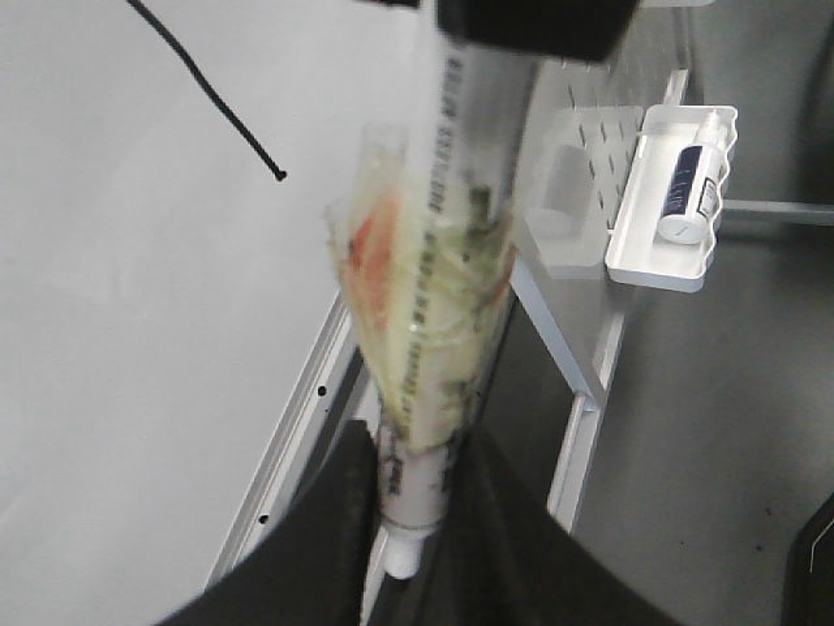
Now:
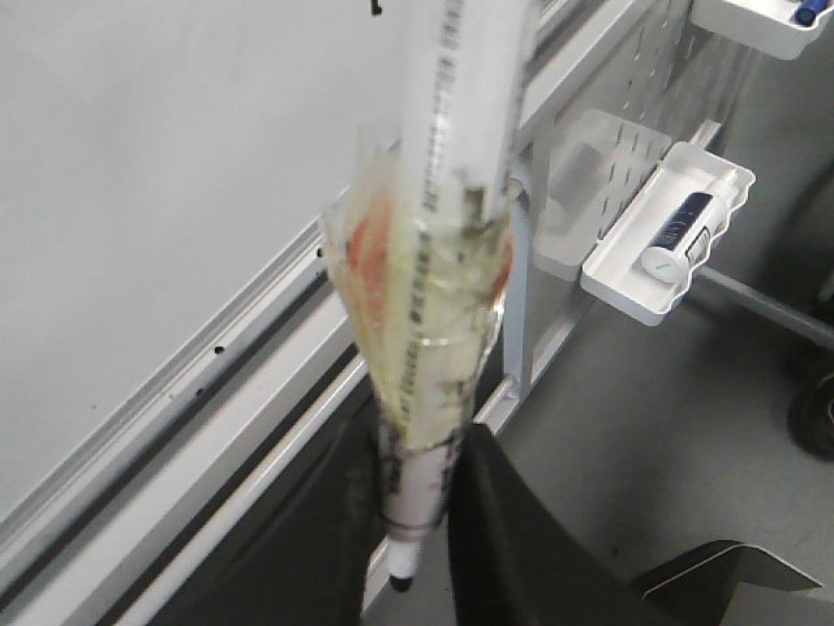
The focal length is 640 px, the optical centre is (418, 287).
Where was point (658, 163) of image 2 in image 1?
[638, 135]
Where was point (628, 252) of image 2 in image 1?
[644, 230]
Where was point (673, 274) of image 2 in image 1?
[695, 234]
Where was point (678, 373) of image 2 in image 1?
[758, 312]
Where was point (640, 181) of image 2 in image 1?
[627, 159]
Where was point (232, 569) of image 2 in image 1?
on the gripper
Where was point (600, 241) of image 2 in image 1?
[612, 231]
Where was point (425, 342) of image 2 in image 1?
moved
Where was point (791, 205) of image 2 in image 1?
[801, 105]
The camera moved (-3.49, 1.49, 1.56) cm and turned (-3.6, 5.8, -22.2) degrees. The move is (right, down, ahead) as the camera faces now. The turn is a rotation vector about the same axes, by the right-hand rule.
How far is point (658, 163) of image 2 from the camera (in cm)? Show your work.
Same point in image 1: (638, 135)
Lens distortion: small
Corrected for the turn = (638, 135) rotated by (3.6, -5.8, 22.2) degrees = (619, 180)
Shift in x = 619 - 658 = -39 px
Pixels from centre = 619 - 418 = 201 px
Depth = (focal length × move right - pixels from centre × move ahead) / shift = (640 × (-3.49) - 201 × 1.56) / (-39) = (-2233.6 - 313.56) / (-39) = -2547.16 / (-39) = 65.3 cm
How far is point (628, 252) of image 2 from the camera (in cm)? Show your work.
Same point in image 1: (644, 230)
Lens distortion: small
Corrected for the turn = (644, 230) rotated by (3.6, -5.8, 22.2) degrees = (588, 268)
Shift in x = 588 - 628 = -40 px
Pixels from centre = 588 - 418 = 170 px
Depth = (focal length × move right - pixels from centre × move ahead) / shift = (640 × (-3.49) - 170 × 1.56) / (-40) = (-2233.6 - 265.2) / (-40) = -2498.8 / (-40) = 62.5 cm
